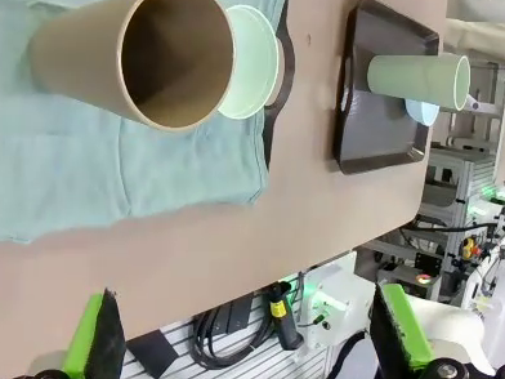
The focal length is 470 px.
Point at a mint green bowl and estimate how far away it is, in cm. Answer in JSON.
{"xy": [255, 75], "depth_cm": 48.1}
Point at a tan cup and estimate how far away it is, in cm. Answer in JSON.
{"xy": [146, 53], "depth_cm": 33.4}
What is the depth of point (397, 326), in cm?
11.7
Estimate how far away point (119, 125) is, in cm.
41.2
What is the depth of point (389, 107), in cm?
87.6
